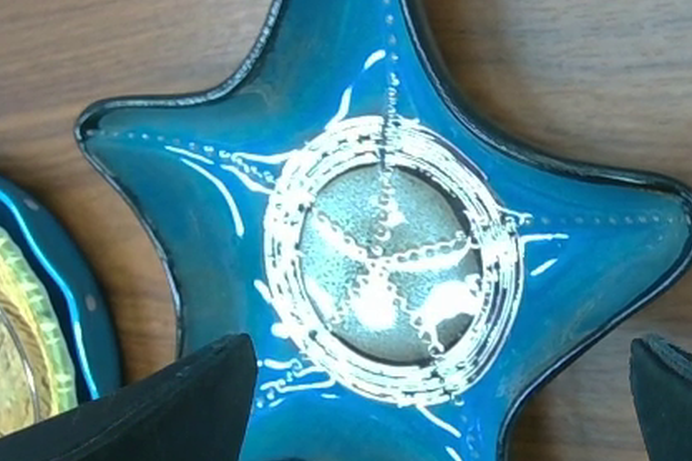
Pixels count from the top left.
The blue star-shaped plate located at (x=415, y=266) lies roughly 0.09 m from the fingertips.
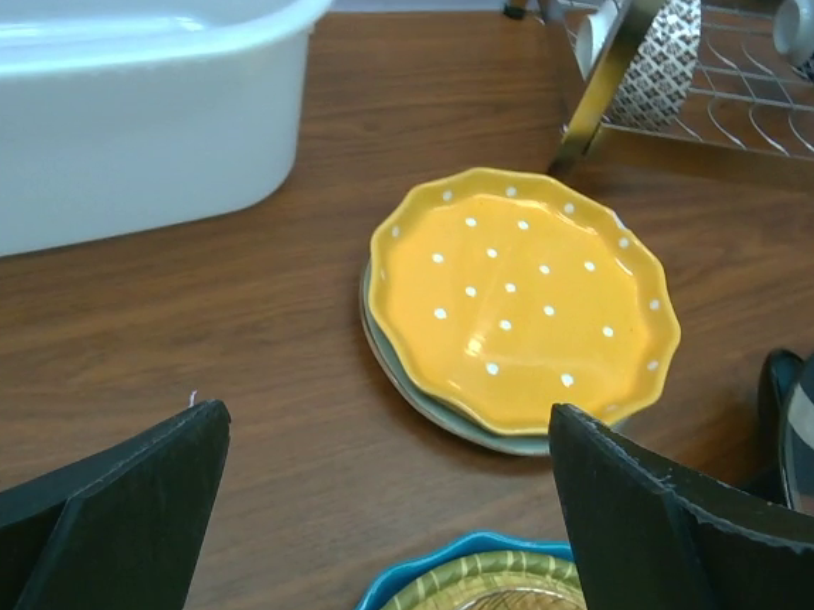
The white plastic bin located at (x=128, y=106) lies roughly 0.21 m from the fingertips.
